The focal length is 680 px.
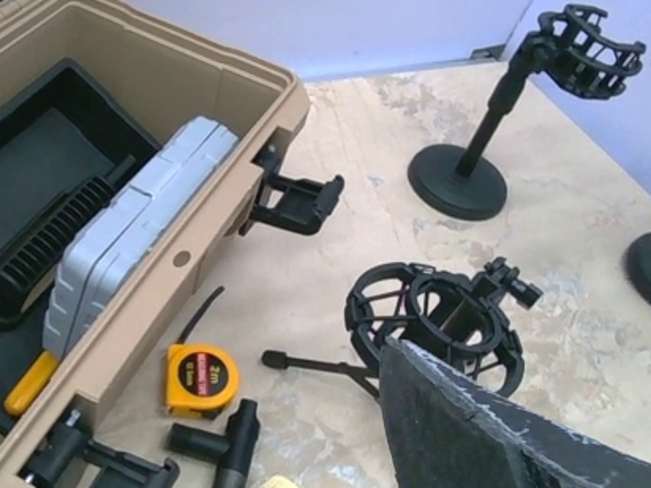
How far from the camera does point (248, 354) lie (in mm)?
568

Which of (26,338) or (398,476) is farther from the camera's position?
(26,338)

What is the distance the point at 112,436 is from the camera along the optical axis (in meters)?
0.48

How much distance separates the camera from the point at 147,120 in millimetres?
601

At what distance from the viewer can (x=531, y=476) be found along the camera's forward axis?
0.09 m

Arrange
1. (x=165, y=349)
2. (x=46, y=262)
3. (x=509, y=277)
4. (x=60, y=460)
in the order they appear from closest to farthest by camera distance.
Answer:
1. (x=60, y=460)
2. (x=509, y=277)
3. (x=46, y=262)
4. (x=165, y=349)

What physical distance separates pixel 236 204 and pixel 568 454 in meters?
0.36

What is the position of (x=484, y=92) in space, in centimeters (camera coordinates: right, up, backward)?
(20.6, 20.2, -94.4)

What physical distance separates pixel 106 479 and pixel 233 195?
0.19 m

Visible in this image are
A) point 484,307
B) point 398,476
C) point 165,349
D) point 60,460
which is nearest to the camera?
point 398,476

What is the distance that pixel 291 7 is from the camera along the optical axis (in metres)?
0.80

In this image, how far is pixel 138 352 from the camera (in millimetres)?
365

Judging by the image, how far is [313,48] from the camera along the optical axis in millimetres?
861

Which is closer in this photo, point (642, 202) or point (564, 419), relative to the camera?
point (564, 419)

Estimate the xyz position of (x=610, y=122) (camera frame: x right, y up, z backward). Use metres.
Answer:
(0.358, 0.156, -0.931)

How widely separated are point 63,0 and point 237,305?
30.1cm

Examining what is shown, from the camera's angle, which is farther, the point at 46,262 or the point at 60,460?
the point at 46,262

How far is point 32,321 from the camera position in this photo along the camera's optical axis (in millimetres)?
486

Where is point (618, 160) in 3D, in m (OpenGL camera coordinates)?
(0.367, 0.107, -0.930)

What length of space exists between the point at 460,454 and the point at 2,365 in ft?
1.44

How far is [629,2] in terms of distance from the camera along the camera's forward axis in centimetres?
89.0

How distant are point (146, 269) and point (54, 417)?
3.94 inches

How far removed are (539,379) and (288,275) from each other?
0.24 meters
